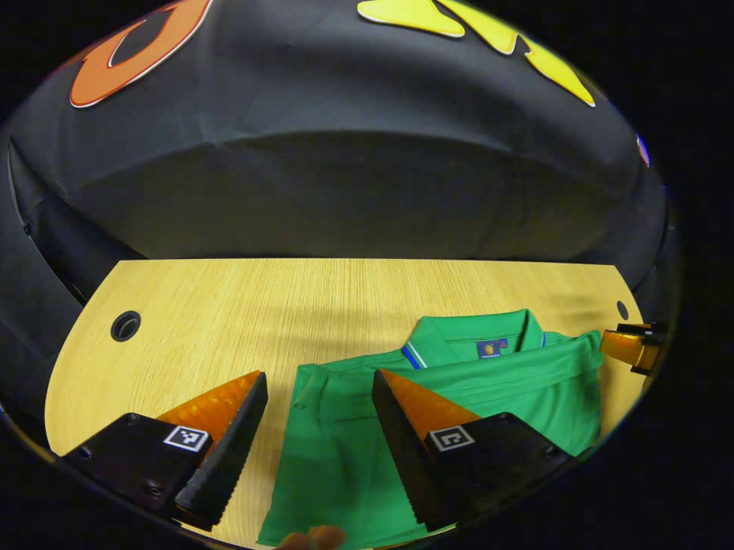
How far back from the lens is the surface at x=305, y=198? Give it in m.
The camera is 0.247 metres from the surface at x=305, y=198.

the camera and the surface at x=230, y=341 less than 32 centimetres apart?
yes

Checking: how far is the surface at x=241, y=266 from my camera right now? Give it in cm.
Roughly 29.1 centimetres.

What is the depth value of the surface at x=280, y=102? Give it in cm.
Somewhere near 16.4 centimetres.

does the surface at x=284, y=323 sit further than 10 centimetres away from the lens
yes

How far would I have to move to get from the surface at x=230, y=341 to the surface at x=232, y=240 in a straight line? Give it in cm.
That's roughly 15.3 centimetres.

